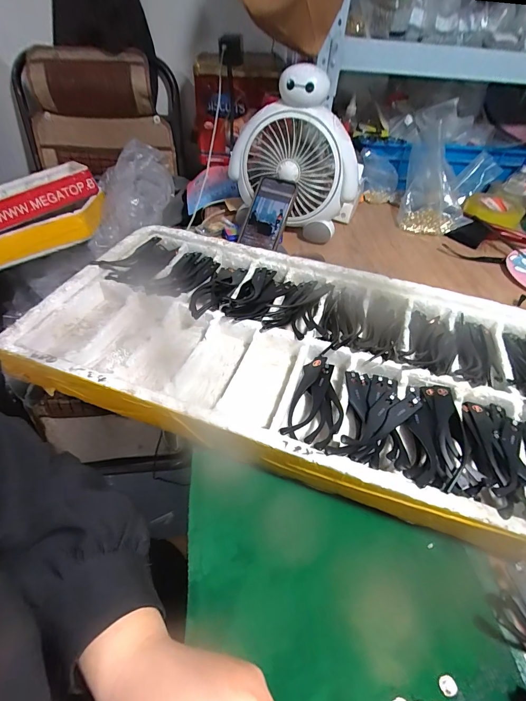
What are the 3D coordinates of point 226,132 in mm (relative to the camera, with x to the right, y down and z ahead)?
(-105, -636, 1011)

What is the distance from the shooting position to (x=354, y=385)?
441 mm

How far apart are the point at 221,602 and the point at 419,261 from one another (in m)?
0.744

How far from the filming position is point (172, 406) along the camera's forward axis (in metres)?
0.368

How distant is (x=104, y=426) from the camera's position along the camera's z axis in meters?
1.033

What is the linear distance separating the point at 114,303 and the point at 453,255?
28.51 inches

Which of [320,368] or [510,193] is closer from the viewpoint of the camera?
[320,368]

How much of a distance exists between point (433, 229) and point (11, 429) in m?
0.902

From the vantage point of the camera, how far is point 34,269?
0.834 meters

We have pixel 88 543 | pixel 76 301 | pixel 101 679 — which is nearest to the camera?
pixel 101 679

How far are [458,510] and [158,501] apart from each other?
0.985 metres

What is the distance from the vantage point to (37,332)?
0.452 m

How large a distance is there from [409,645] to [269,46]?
1438 mm

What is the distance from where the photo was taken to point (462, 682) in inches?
11.16

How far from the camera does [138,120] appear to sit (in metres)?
1.046

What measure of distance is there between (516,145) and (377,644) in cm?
118.0

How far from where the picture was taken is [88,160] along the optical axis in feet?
3.496

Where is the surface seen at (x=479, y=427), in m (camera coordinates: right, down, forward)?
(0.258, 0.092, 0.414)

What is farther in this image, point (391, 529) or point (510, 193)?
point (510, 193)

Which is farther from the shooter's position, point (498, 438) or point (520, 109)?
point (520, 109)

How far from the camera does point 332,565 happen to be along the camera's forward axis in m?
0.337

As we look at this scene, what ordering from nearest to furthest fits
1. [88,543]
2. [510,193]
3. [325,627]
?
[88,543]
[325,627]
[510,193]

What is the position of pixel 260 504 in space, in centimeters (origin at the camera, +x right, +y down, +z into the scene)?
(-0.2, 16.1, 36.2)
